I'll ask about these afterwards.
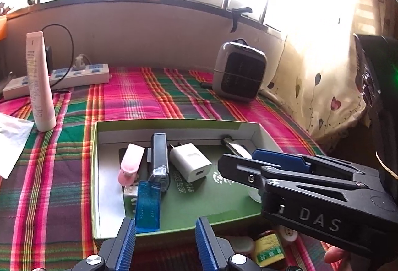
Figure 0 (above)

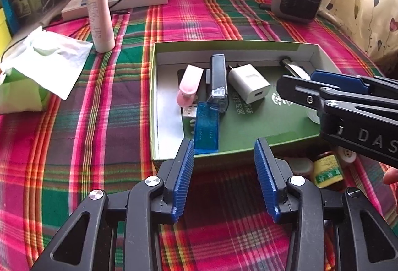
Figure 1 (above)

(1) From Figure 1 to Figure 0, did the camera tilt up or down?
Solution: Up.
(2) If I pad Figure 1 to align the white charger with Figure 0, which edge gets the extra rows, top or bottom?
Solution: Top.
